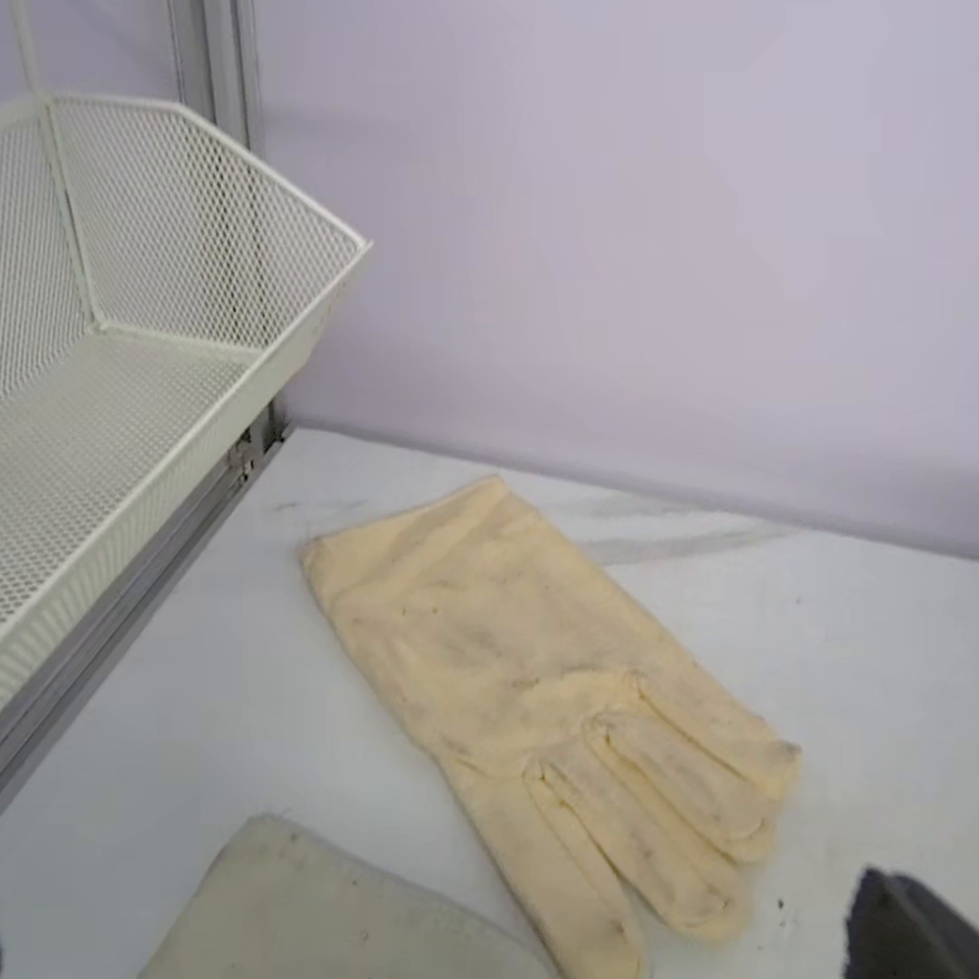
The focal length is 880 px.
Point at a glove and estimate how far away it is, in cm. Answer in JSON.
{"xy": [613, 767], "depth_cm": 36.7}
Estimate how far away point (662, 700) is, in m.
0.39
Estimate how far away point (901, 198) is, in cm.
43.2
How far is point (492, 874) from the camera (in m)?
0.34
